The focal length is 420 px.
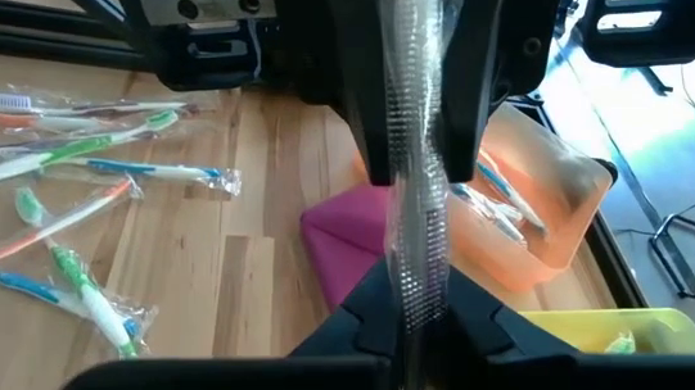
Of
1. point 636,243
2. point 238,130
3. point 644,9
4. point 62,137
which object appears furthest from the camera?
point 636,243

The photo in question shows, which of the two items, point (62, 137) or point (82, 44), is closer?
point (62, 137)

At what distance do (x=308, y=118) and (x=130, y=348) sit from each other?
1.006 feet

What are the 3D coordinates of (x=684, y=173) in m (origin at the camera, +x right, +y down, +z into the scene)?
(1.791, -0.113, 2.078)

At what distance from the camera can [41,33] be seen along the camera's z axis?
0.493m

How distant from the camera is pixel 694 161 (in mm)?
2171

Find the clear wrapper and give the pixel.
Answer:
[416, 267]

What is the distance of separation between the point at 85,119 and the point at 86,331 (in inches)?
8.63

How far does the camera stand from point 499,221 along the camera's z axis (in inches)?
16.67

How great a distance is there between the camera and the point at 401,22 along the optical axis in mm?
79

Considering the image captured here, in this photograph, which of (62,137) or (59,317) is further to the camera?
(62,137)

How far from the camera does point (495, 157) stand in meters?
0.529

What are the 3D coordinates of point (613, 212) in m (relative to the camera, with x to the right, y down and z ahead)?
(1.205, 0.078, 1.796)

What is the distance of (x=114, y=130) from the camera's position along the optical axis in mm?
430

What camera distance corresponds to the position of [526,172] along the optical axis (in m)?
0.521

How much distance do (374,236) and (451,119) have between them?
1.051 ft

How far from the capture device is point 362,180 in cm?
46.7

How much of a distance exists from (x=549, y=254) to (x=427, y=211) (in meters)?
0.402
